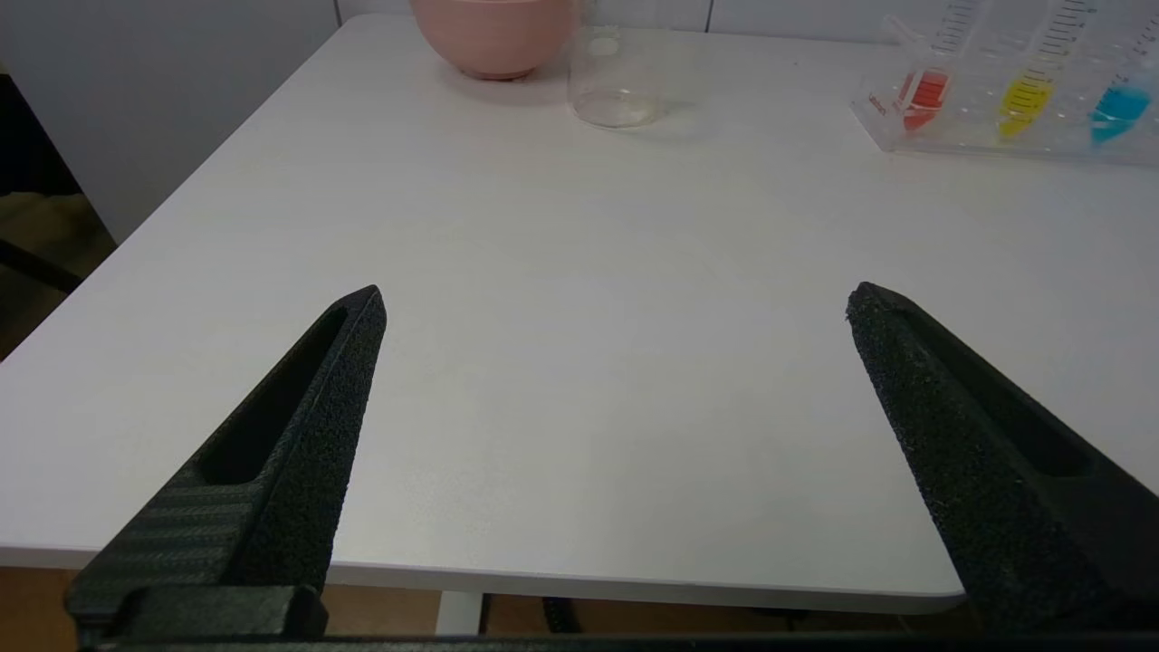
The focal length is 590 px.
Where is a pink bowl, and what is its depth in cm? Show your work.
Pixel: (496, 37)
Edge pixels: (426, 39), (566, 39)
Size in the image = 566 - 426 = 140 px
True size: about 11.6 cm
Depth = focal length * true size / size in the image = 590 * 11.6 / 140 = 48.9 cm
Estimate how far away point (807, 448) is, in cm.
24.8
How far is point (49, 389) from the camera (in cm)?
25.6
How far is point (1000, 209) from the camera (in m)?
0.389
